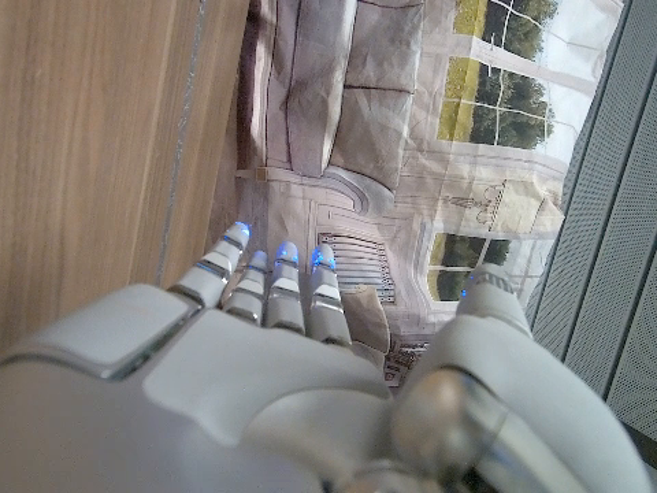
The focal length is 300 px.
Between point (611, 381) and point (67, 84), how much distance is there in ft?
5.606

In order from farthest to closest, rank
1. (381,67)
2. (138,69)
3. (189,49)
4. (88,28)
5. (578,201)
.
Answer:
(578,201) > (381,67) > (189,49) > (138,69) > (88,28)

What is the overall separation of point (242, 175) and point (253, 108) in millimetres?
126

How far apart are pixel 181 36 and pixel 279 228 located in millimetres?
347

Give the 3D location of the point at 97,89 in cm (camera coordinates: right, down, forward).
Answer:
(-15.9, -9.9, 20.7)

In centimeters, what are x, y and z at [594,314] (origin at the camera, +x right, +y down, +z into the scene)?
(111.2, 26.5, 130.5)

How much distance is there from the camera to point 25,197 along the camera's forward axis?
16.2 cm

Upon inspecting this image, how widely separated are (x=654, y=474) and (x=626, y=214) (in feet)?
2.865

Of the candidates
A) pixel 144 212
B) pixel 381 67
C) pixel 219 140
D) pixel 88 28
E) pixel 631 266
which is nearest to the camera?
pixel 88 28

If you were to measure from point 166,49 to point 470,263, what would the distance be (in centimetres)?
72.1

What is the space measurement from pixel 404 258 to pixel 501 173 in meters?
0.265

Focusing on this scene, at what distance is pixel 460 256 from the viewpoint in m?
0.755

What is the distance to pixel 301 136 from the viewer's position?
0.669m

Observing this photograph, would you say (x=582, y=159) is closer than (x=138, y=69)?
No

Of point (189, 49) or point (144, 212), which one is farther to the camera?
point (189, 49)

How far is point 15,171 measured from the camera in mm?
153

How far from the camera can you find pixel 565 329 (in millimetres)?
1393

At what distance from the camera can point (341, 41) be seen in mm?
671

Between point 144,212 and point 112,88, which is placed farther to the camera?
point 144,212

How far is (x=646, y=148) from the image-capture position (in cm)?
129.3

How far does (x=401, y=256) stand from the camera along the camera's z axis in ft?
2.420

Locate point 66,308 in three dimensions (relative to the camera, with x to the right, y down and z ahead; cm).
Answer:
(-19.2, 4.2, 21.5)

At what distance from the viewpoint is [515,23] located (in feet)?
2.229
